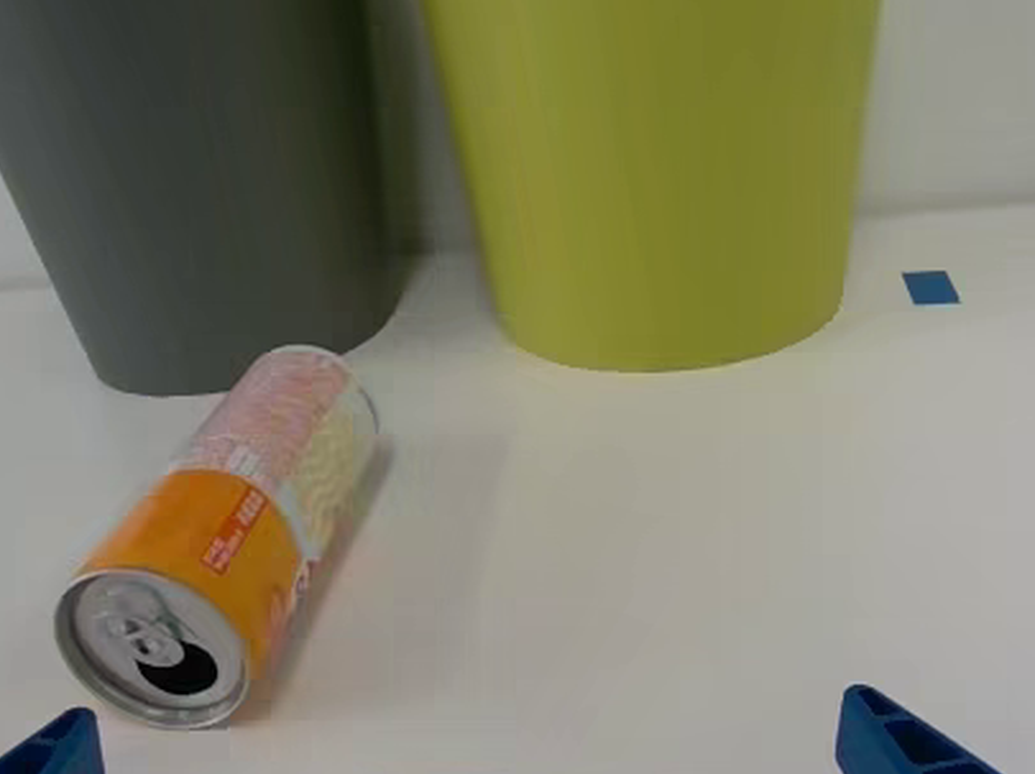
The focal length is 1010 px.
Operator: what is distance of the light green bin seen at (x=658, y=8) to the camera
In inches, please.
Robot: Around 12.9 inches.
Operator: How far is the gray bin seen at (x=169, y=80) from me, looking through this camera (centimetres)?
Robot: Around 37.8 centimetres.
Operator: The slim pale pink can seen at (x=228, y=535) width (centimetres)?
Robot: Around 5.0 centimetres.
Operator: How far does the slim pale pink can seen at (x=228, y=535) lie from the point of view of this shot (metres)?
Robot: Around 0.256 metres.
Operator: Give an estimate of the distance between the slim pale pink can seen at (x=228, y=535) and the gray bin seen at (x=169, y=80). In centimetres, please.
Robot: Around 20.8 centimetres.
